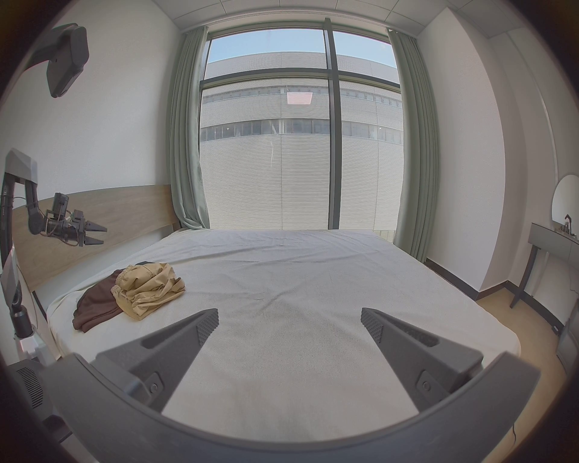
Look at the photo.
**Question:** Taking the surface at <402, 267> as the closer one, how much farther is the surface at <326, 226>?
Options: 1.5 feet | 3.1 feet
**Answer:** 3.1 feet

**Question:** How far away from the viewer does the surface at <249, 134> sit?
Options: 4.6 feet | 1.4 feet | 2.5 feet | 8.3 feet
**Answer:** 4.6 feet

**Question:** Measure the straight-line distance from the surface at <402, 267> to the surface at <326, 226>.
Options: 3.2 feet | 2.3 feet
**Answer:** 3.2 feet

**Question:** I'd like the distance from the camera to the surface at <291, 204>.
Options: 20.0 feet | 2.7 feet | 5.2 feet | 10.2 feet
**Answer:** 5.2 feet

**Question:** the depth at the surface at <241, 94>?
Options: 6.4 feet | 4.2 feet
**Answer:** 4.2 feet

**Question:** How far is the surface at <312, 362> from where the picture was taken?
Options: 0.6 feet | 1.0 feet
**Answer:** 1.0 feet

**Question:** Tell me the distance from the viewpoint to the surface at <313, 176>.
Options: 5.0 feet | 10.0 feet
**Answer:** 5.0 feet

